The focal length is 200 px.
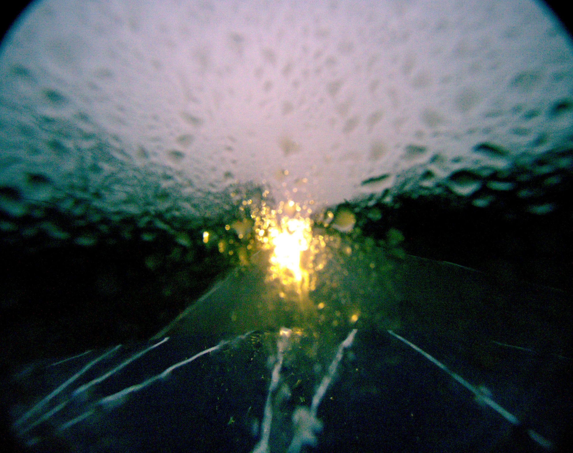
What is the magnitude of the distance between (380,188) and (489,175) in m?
11.5

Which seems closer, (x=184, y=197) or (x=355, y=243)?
(x=355, y=243)

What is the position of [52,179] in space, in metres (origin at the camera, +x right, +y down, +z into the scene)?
(-32.27, -6.74, 27.58)

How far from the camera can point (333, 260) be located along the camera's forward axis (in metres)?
9.52

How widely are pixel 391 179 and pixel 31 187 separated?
158 ft

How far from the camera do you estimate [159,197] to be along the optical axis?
1677 inches

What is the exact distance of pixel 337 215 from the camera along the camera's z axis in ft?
153

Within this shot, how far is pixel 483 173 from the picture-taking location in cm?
1234

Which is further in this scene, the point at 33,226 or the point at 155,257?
the point at 155,257

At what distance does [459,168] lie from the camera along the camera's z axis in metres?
14.2

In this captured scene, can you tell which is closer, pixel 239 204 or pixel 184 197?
pixel 184 197

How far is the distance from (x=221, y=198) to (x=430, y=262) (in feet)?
176

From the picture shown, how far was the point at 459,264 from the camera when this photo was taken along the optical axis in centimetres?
772

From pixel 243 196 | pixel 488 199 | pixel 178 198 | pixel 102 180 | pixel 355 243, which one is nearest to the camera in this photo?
pixel 488 199

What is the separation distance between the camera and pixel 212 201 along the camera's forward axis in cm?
5660

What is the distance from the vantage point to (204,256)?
1377cm

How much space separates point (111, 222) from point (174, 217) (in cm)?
1253

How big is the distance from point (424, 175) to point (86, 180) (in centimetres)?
4247

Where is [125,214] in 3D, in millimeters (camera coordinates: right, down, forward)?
(-27042, -2466, 33658)

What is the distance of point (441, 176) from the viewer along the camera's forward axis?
49.6 ft

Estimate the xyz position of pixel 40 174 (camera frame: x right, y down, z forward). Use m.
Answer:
(-35.32, -7.77, 28.79)

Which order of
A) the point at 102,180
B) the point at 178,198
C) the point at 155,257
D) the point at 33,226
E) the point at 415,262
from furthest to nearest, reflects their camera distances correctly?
the point at 178,198 > the point at 102,180 > the point at 155,257 > the point at 415,262 > the point at 33,226

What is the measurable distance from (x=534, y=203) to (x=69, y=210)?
45.7 m
